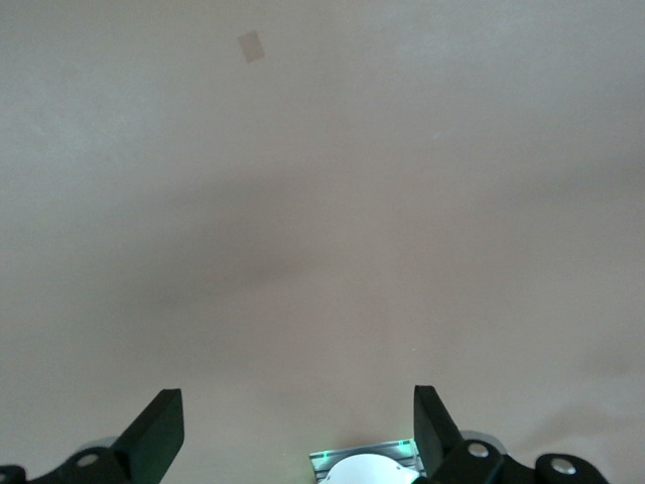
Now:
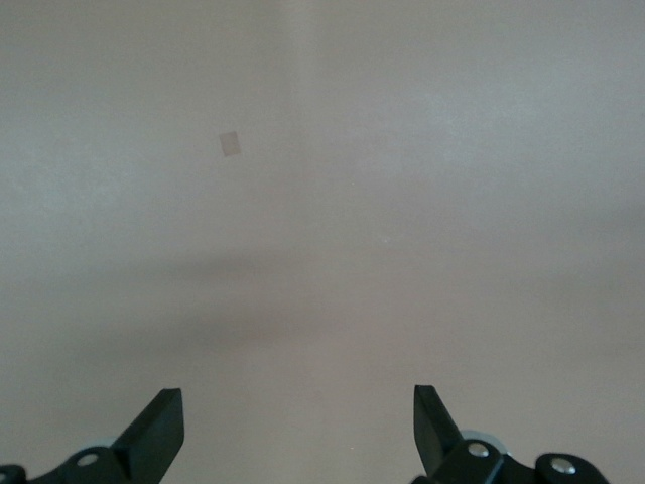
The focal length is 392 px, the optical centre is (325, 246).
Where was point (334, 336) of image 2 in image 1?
[387, 244]
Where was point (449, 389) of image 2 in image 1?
[509, 284]
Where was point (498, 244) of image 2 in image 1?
[562, 125]
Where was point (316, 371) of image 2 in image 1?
[372, 281]
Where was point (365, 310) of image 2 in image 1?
[417, 214]
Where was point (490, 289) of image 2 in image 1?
[552, 177]
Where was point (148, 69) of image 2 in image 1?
out of view
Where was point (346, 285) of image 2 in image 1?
[395, 191]
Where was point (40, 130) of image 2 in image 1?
[42, 60]
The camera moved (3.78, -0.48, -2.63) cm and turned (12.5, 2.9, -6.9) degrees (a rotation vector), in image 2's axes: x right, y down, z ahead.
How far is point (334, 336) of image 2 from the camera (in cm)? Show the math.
Same point in image 1: (387, 244)
Lens distortion: small
Corrected for the turn = (387, 244) rotated by (-12.5, -2.9, 6.9) degrees = (363, 337)
Disparity in x = 363 - 334 = 29 px
Pixels from centre = 363 - 325 = 38 px
Depth = (focal length * move right - pixels from centre * move ahead) / disparity = (392 * 3.78 - 38 * (-2.63)) / 29 = (1481.76 - (-99.94)) / 29 = 1581.7 / 29 = 54.5 cm
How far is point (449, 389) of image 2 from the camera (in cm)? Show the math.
Same point in image 1: (509, 284)
Lens distortion: small
Corrected for the turn = (509, 284) rotated by (-12.5, -2.9, 6.9) degrees = (483, 393)
Disparity in x = 483 - 449 = 34 px
Pixels from centre = 483 - 325 = 158 px
Depth = (focal length * move right - pixels from centre * move ahead) / disparity = (392 * 3.78 - 158 * (-2.63)) / 34 = (1481.76 - (-415.54)) / 34 = 1897.3 / 34 = 55.8 cm
